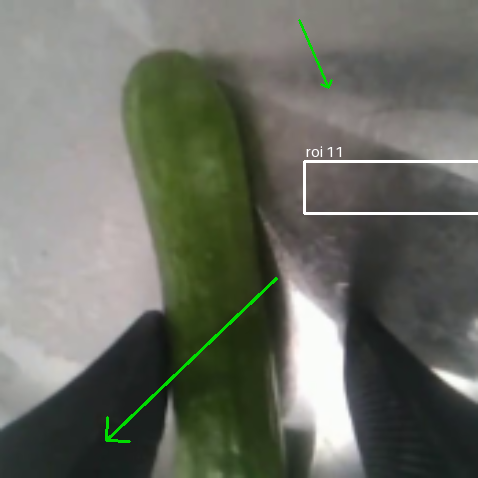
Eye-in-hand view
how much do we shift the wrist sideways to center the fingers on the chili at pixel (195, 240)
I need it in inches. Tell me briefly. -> My estimate is 0.5 inches to the left.
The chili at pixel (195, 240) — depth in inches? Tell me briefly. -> About 4.0 inches from the camera.
